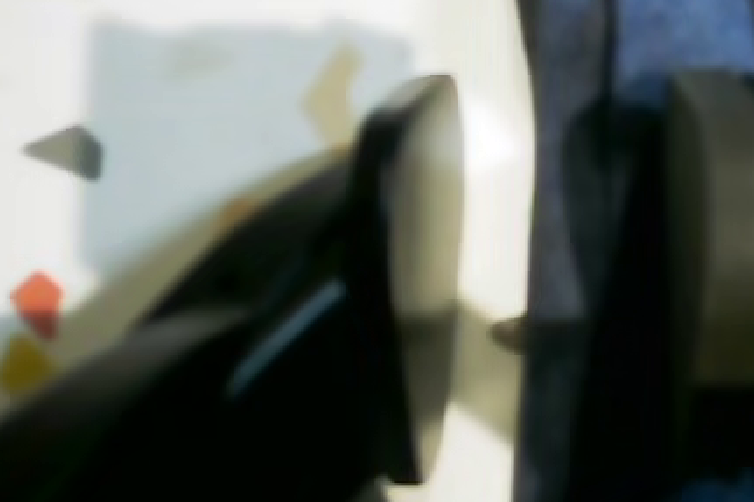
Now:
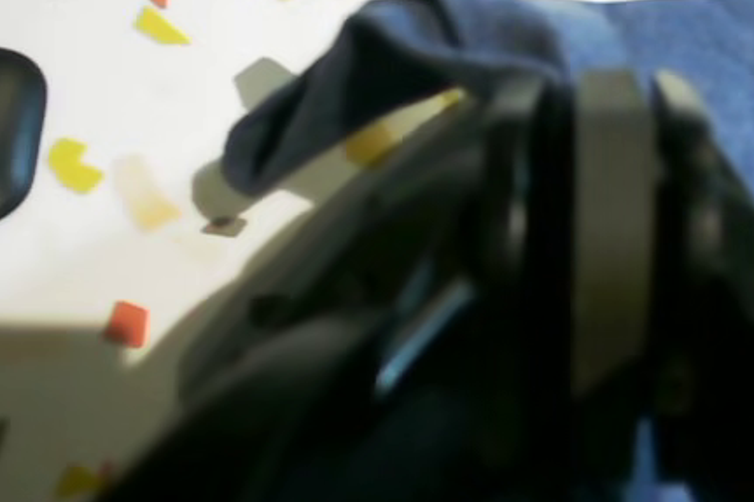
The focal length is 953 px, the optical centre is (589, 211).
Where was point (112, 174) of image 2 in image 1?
out of view
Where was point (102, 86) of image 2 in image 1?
out of view
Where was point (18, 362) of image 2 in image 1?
out of view
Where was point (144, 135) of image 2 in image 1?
out of view
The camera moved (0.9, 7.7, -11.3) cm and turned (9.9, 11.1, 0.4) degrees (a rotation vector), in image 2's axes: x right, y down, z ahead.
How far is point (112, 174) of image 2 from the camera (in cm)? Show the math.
Same point in image 1: out of view, so can't triangulate
Depth: about 18.7 cm
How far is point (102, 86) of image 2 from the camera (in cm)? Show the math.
Same point in image 1: out of view, so can't triangulate
Depth: about 19.4 cm
